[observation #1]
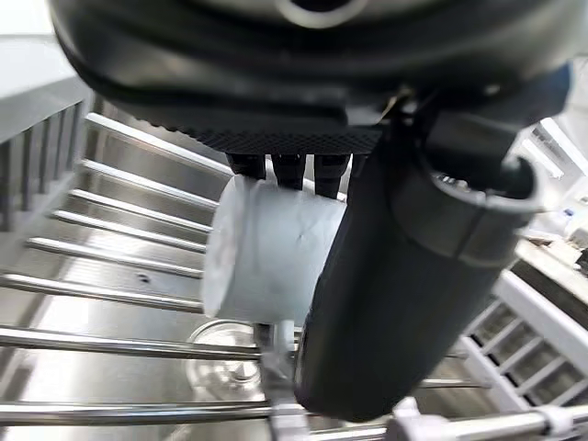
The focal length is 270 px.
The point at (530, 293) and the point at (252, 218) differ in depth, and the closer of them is the point at (252, 218).
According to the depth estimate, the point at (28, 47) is 0.120 m from the camera.
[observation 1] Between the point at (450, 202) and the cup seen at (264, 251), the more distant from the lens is the cup seen at (264, 251).
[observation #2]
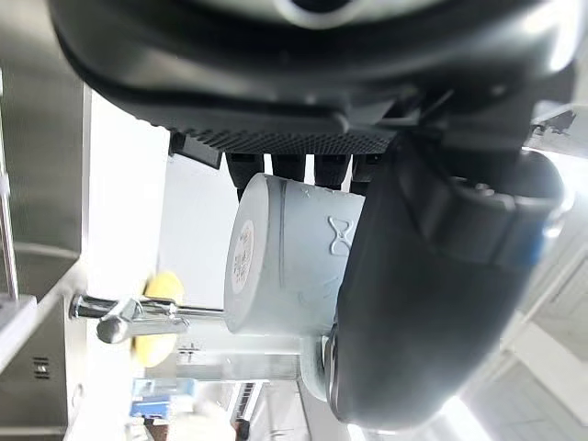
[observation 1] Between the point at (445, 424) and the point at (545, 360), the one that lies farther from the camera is the point at (545, 360).
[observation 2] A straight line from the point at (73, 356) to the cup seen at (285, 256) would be 0.487 m long.
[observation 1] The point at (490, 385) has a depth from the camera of 0.232 m.
